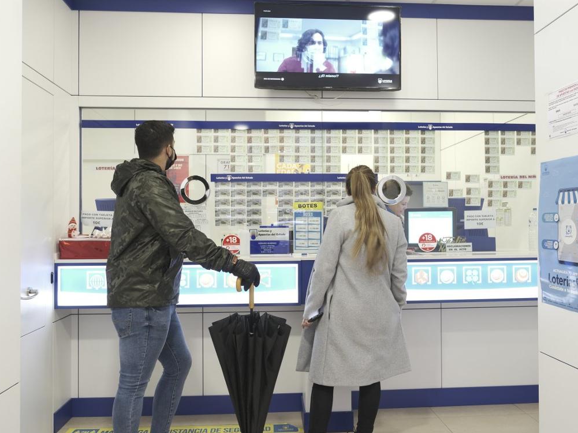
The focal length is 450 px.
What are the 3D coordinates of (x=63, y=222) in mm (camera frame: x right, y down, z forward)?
(-1631, 45, 3257)

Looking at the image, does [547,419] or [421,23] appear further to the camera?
[421,23]

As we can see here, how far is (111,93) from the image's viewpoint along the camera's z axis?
3.37m

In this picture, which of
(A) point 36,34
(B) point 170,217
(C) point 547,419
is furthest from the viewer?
(A) point 36,34

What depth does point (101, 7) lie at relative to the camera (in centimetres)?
335

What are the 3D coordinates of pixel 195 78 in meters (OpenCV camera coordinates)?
(-0.71, -1.06, 3.40)

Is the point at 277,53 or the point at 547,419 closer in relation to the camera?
the point at 547,419

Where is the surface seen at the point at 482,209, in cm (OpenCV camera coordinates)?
(157, -6, 360)

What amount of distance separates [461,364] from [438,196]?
1.33 meters

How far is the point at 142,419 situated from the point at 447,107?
3.29m

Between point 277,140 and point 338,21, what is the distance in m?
1.01

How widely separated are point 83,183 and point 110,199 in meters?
0.24

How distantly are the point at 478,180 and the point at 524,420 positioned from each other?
1.81 metres

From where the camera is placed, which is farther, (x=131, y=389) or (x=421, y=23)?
(x=421, y=23)

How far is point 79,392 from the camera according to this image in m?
3.33

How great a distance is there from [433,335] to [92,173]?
291 centimetres

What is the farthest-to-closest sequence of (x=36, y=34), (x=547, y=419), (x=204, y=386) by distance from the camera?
1. (x=204, y=386)
2. (x=36, y=34)
3. (x=547, y=419)

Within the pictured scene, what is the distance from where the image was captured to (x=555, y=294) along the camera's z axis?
1.61 m

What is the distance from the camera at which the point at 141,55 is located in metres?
3.38

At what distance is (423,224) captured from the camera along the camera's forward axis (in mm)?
3494

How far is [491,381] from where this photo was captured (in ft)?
11.5

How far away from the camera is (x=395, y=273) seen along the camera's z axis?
2.50 m

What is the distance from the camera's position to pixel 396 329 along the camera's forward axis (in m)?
2.52
